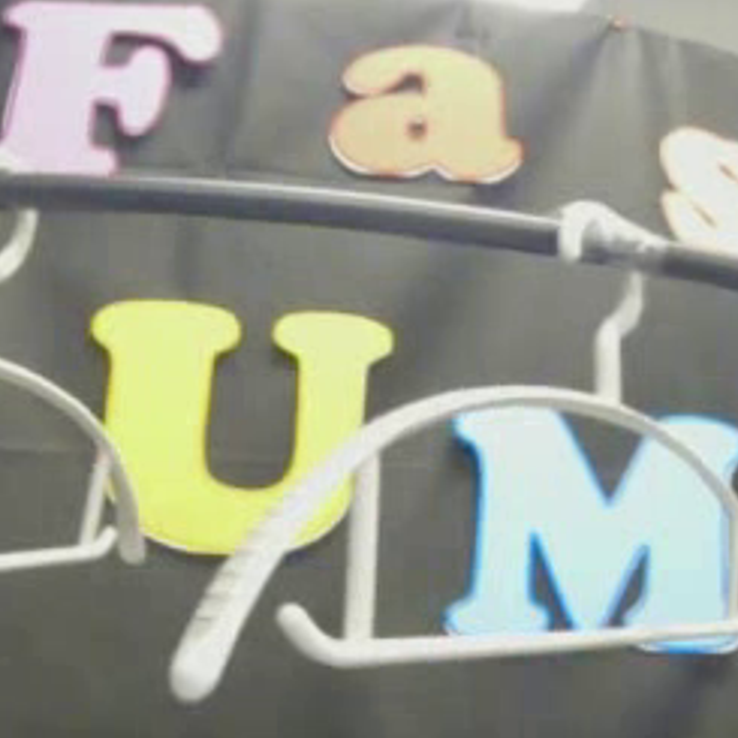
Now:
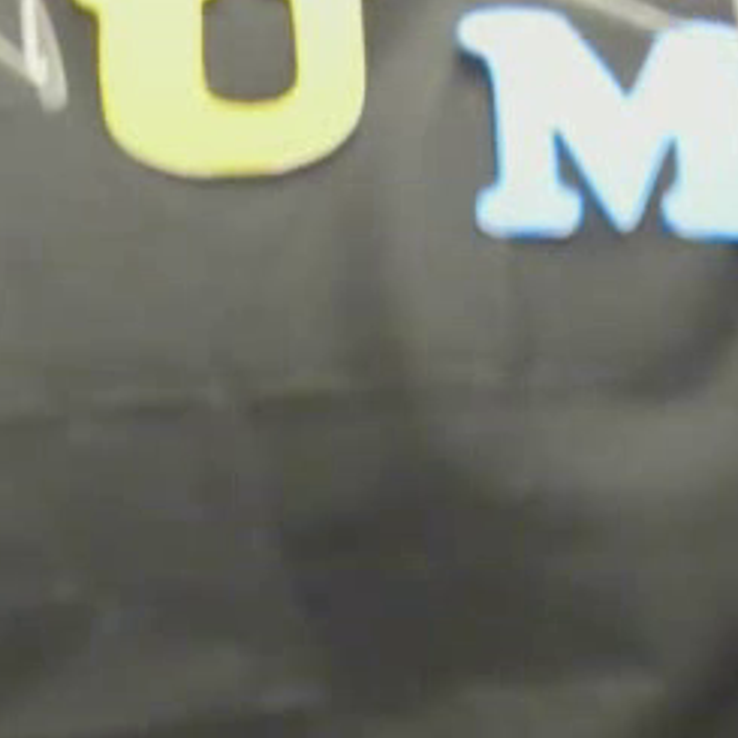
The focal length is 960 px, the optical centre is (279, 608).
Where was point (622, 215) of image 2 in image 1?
[586, 628]
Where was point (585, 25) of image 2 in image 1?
[579, 424]
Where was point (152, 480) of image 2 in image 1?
out of view
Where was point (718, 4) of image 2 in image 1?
[711, 392]
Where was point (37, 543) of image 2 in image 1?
out of view
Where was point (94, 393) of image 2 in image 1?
out of view
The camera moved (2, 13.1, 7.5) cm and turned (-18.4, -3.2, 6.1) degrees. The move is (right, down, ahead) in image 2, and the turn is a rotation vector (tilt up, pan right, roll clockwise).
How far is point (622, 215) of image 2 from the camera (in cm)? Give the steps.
Same point in image 1: (586, 628)
Lens distortion: too large to triangulate
Depth: about 93.0 cm
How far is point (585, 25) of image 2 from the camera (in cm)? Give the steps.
Same point in image 1: (579, 424)
Lens distortion: too large to triangulate
Depth: about 86.3 cm
